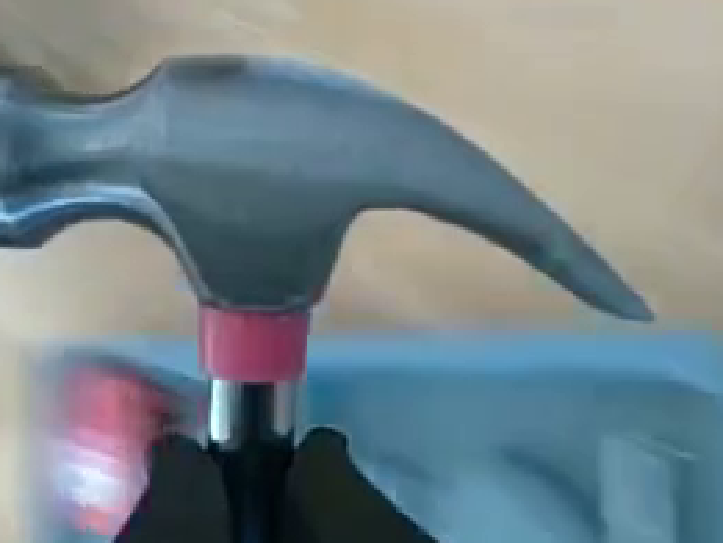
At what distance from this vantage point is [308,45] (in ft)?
0.867

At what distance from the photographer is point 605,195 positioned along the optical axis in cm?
20.1

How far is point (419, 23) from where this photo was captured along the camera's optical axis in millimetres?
237

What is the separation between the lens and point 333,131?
0.096 meters

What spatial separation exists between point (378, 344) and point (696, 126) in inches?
3.46

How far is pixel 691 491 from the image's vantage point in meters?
0.180

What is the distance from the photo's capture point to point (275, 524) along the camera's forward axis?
9.1cm

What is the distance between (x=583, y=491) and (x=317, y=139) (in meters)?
0.125

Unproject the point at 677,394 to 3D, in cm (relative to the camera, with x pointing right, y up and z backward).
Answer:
(5.8, -2.4, -18.4)

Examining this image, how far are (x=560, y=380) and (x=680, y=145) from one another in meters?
0.051

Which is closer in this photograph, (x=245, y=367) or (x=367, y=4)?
(x=245, y=367)

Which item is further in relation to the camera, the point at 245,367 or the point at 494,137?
the point at 494,137

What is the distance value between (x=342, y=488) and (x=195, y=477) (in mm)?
15

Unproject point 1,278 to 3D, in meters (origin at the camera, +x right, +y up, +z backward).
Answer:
(-0.165, -0.002, -0.392)

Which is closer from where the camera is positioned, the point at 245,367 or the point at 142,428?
the point at 245,367

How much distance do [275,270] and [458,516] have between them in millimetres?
132

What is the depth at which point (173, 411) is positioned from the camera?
276 mm

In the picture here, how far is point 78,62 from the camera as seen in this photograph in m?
0.357

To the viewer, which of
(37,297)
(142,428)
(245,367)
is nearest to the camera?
(245,367)

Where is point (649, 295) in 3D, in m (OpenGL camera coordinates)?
(0.054, -0.005, -0.191)

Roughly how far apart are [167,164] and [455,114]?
0.142 m

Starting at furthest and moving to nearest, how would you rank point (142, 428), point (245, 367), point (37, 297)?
point (37, 297), point (142, 428), point (245, 367)

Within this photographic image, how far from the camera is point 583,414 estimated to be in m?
0.196
